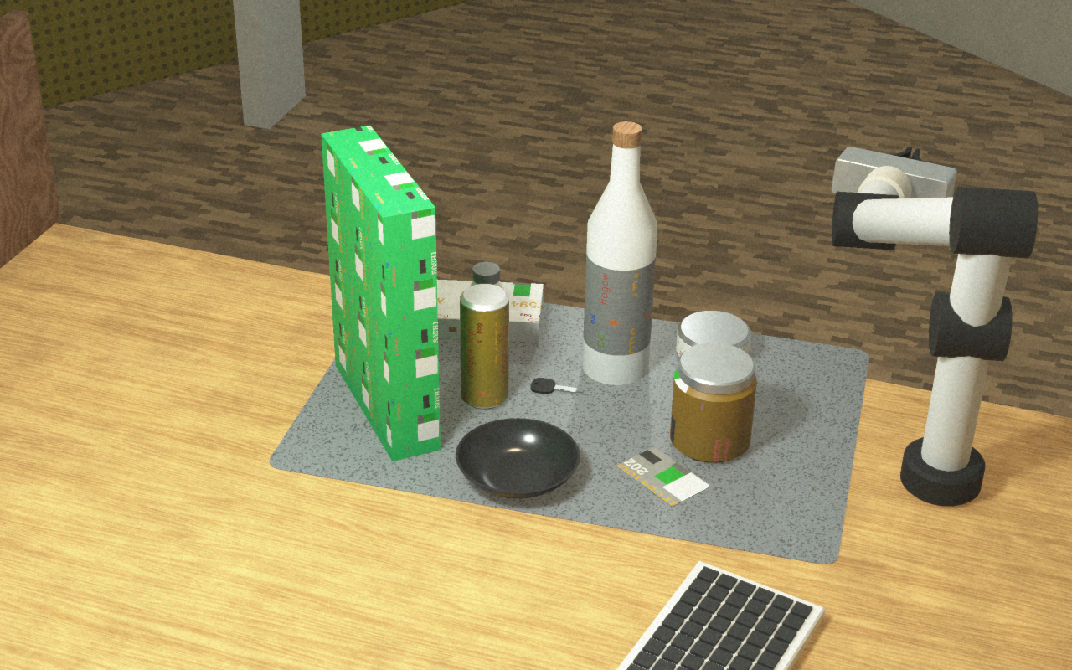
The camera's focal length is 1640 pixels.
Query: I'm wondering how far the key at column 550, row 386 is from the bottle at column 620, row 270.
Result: 0.16 metres
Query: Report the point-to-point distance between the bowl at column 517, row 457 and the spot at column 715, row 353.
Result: 0.23 metres
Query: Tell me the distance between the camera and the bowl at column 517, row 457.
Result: 1.72 metres
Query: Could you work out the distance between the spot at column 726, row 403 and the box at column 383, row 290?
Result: 0.37 metres
